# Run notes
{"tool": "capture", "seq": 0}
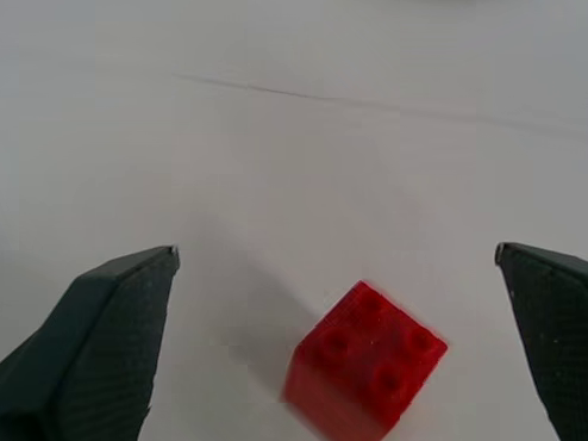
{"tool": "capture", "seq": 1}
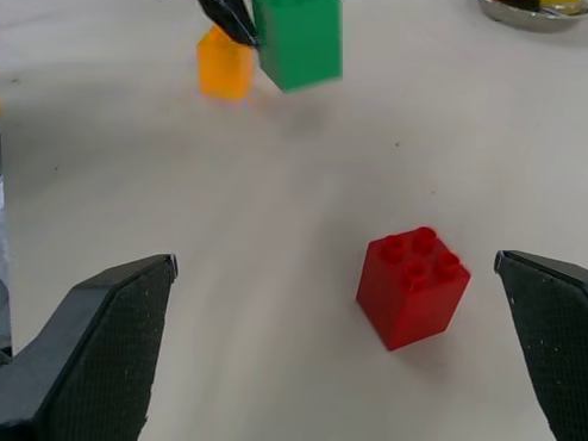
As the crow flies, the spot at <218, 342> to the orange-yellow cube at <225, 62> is 0.213 metres.
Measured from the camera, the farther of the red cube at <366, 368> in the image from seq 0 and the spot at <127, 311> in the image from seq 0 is the red cube at <366, 368> in the image from seq 0.
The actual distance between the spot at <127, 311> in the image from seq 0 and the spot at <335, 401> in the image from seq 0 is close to 0.071 metres.
